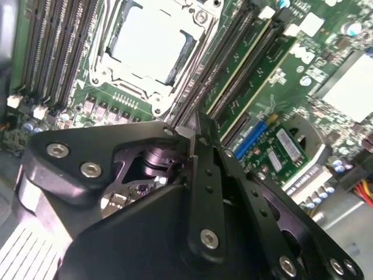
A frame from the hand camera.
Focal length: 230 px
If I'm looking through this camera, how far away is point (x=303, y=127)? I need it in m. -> About 0.162 m
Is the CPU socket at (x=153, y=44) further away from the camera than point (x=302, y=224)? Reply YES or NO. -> YES
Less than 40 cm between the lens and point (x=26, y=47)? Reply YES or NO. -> YES
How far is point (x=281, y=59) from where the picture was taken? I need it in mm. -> About 147 mm
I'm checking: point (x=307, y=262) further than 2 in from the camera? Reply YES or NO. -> YES
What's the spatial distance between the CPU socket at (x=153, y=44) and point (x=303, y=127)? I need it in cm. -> About 12.2 cm
